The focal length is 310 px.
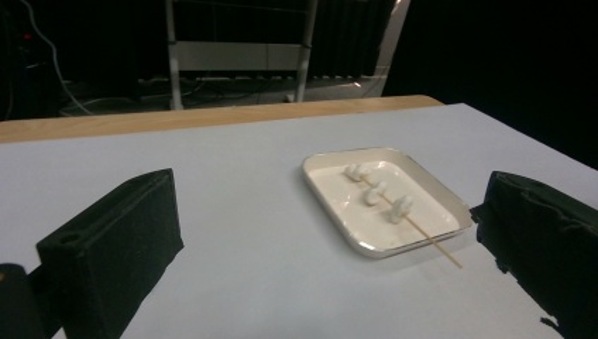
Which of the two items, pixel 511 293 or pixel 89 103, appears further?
pixel 89 103

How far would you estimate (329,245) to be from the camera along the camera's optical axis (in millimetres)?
279

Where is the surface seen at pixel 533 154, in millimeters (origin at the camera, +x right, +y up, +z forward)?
(383, 25, 495)

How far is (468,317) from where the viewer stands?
237 mm

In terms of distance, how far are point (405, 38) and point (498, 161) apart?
45.10 inches

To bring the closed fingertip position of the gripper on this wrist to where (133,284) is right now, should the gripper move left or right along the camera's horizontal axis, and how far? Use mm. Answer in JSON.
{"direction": "left", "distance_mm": 47}

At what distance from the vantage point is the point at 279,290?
0.768 feet

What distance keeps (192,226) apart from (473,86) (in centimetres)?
111.4

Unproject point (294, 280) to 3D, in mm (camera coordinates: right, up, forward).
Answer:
(-4, -88, 243)

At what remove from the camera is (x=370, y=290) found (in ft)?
0.804

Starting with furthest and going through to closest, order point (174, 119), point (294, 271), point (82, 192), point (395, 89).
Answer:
point (395, 89) → point (174, 119) → point (82, 192) → point (294, 271)

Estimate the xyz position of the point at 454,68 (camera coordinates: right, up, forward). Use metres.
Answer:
(0.581, 0.379, 1.137)

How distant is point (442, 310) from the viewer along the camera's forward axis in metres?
0.239

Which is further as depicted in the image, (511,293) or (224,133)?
(224,133)

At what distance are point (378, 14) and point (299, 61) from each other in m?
0.915

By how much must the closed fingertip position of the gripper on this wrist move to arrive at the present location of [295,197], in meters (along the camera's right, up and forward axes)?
(-0.013, -0.021, 0.213)

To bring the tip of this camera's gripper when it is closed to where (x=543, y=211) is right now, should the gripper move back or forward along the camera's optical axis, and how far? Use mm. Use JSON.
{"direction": "back", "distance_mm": 46}

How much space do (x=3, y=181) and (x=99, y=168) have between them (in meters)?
0.076

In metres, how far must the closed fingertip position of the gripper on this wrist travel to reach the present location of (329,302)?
0.150

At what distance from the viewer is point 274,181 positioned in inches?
13.52

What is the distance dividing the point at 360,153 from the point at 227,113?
236 mm

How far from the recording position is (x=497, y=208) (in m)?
0.081

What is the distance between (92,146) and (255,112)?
24.8 centimetres

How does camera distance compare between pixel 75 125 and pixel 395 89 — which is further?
pixel 395 89

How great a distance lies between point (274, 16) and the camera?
5.710 ft

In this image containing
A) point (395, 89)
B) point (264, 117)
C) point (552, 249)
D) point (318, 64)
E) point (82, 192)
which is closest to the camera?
point (552, 249)

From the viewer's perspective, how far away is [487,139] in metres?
0.517
